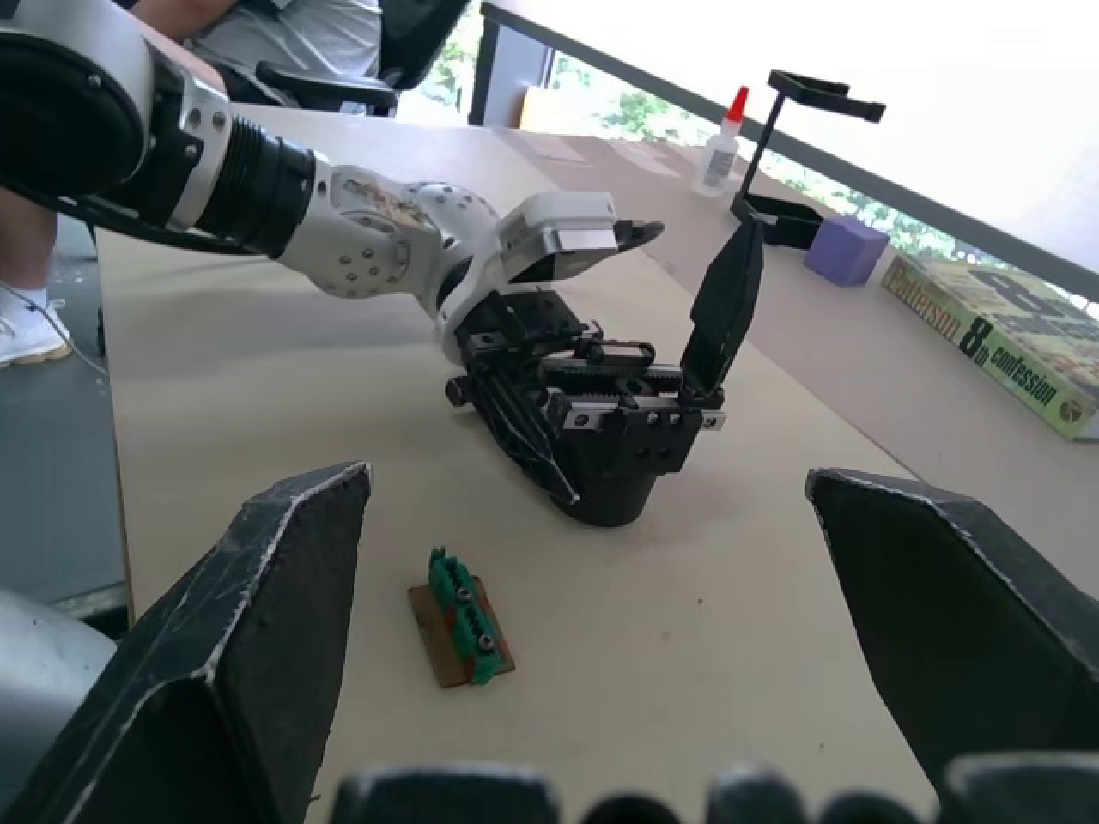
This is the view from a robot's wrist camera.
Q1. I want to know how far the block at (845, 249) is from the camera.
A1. 620 mm

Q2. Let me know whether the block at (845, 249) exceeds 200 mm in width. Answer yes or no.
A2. no

